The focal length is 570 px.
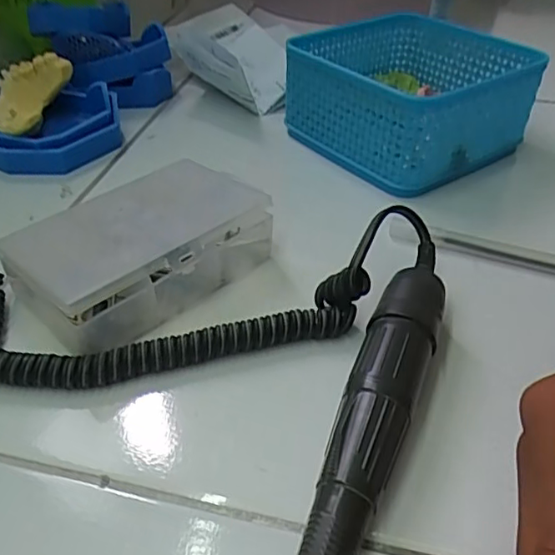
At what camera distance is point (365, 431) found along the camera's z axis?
0.648ft

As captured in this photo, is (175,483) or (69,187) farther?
(69,187)

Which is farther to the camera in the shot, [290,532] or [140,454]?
[140,454]

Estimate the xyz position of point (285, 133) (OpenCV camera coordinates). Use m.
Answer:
(0.005, -0.104, 0.416)

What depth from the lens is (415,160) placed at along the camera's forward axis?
0.341 metres

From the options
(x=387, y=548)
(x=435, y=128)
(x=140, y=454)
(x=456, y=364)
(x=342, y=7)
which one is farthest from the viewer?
(x=342, y=7)

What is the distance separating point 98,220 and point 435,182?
8.11 inches

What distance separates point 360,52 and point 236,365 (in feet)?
0.954

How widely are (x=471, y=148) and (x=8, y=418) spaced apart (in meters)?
0.301

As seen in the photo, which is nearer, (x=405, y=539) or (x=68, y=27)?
(x=405, y=539)

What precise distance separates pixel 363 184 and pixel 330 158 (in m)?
0.033

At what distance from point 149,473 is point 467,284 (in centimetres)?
18.1

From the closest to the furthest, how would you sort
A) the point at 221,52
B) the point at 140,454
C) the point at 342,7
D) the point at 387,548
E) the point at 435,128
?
1. the point at 387,548
2. the point at 140,454
3. the point at 435,128
4. the point at 221,52
5. the point at 342,7

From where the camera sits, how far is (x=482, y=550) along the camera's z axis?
0.632 ft

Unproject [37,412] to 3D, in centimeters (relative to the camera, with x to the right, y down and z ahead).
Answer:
(-9.6, 5.4, 22.7)

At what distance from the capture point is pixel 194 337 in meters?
0.247

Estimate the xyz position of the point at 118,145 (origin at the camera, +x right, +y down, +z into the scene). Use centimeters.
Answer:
(-11.2, -9.2, 39.8)

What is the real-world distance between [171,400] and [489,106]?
0.259 metres

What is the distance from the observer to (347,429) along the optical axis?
0.199m

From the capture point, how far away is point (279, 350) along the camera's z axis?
256 millimetres

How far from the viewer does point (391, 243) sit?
1.051 ft

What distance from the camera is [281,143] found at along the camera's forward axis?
41.4cm

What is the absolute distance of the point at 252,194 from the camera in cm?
28.9
